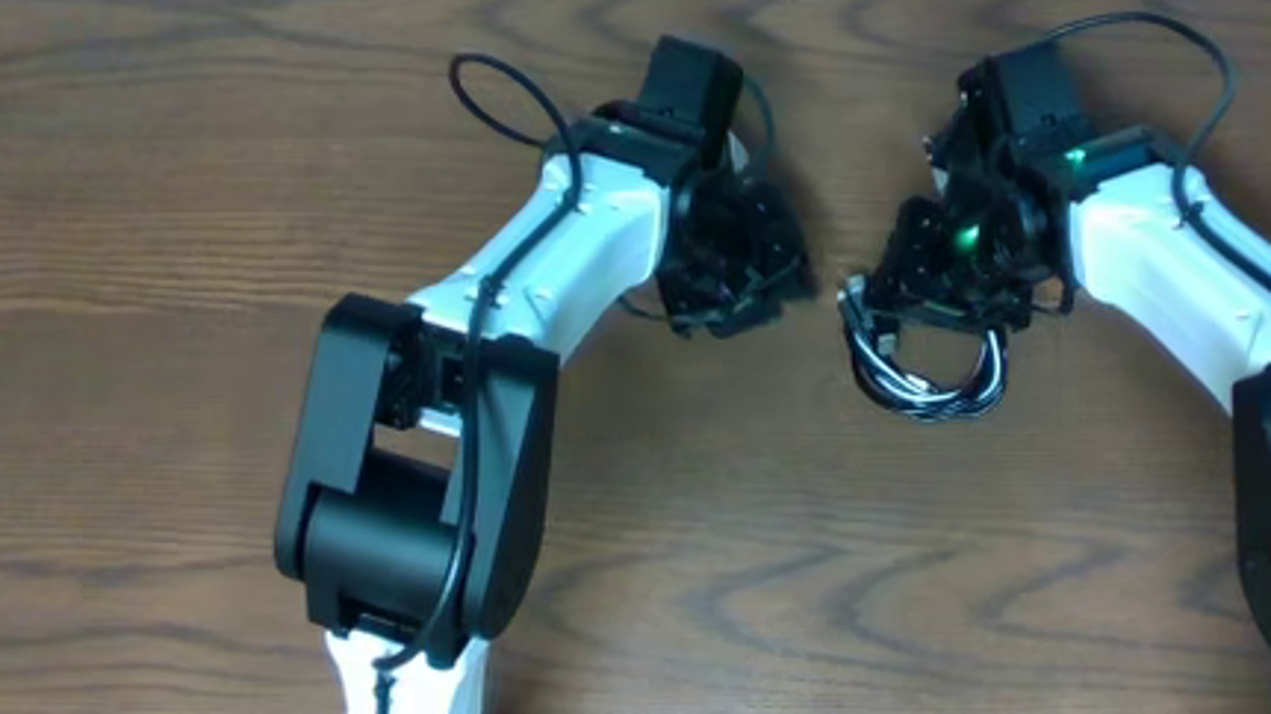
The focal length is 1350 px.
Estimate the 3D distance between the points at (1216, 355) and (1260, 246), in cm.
5.8
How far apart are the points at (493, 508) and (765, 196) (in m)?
0.40
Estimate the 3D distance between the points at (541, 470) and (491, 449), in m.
0.04
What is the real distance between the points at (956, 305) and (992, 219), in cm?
6.6
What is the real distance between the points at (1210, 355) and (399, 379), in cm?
34.4
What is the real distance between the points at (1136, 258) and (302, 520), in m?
0.39
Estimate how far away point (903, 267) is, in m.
0.82
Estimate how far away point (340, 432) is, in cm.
52.7
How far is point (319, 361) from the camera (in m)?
0.53
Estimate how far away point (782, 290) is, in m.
0.86
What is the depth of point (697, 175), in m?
0.71
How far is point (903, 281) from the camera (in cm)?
82.2
